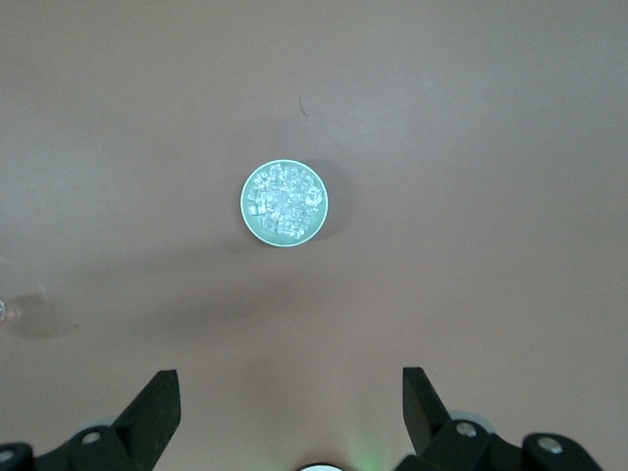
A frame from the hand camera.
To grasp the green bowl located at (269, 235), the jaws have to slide left.
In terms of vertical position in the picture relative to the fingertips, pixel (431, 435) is further down.
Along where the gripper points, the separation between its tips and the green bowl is 17.5 inches.
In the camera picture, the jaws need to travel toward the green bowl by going up.
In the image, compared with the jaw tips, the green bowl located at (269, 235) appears higher.
